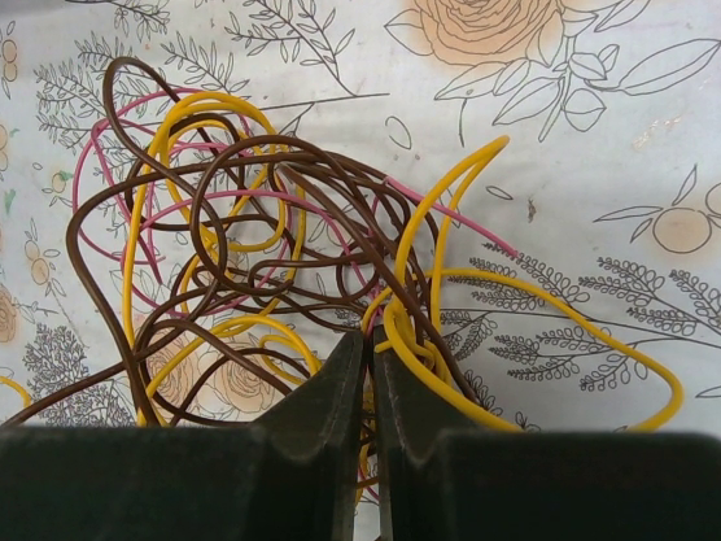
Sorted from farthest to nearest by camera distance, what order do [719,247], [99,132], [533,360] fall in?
[99,132] > [533,360] > [719,247]

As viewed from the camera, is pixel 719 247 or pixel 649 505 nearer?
pixel 649 505

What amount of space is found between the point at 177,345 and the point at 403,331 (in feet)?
0.33

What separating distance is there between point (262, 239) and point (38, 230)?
119 mm

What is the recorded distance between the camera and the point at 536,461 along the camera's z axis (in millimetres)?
32

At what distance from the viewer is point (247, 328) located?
169mm

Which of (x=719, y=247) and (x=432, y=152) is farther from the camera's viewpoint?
(x=432, y=152)

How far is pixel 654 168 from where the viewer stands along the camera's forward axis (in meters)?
0.12

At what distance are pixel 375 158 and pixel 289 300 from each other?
2.01 inches

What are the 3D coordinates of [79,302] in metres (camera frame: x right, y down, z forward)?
(-0.117, 0.014, 0.214)

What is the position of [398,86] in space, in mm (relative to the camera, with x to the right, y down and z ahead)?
(11, -50, 140)

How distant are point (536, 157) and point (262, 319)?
0.296 ft

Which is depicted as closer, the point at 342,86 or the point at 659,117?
the point at 659,117

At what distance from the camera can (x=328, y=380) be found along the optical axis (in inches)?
4.05

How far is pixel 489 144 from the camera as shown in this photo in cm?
12.7

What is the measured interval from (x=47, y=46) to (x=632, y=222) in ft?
0.72

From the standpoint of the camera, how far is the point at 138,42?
0.591 ft

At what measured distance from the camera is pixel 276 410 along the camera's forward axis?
8.9cm

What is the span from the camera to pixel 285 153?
12.8 centimetres

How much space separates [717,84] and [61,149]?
0.22 meters

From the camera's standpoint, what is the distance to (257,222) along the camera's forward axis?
16.6cm

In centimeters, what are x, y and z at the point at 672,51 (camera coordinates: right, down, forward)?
(6.9, -4.8, 11.0)

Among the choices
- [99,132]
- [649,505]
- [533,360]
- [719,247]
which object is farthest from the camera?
[99,132]
